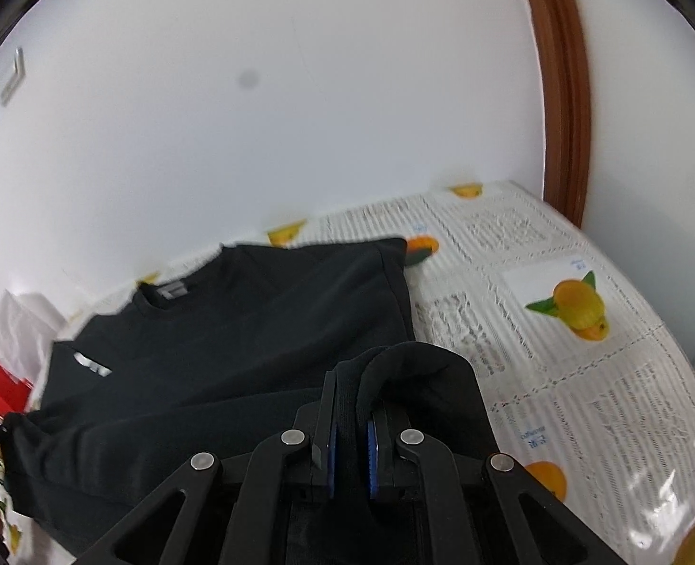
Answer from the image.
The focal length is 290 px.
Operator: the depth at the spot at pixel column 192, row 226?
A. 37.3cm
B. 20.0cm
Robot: A. 37.3cm
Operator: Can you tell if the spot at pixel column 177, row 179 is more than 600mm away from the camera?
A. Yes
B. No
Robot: B. No
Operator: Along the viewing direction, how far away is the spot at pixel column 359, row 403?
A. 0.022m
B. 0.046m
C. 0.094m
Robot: C. 0.094m
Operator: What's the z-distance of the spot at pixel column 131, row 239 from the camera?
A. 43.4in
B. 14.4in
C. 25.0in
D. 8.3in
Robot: B. 14.4in
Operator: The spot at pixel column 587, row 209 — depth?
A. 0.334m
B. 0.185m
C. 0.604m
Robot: A. 0.334m
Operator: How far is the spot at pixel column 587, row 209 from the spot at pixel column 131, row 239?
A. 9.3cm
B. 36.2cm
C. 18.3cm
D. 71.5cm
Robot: D. 71.5cm
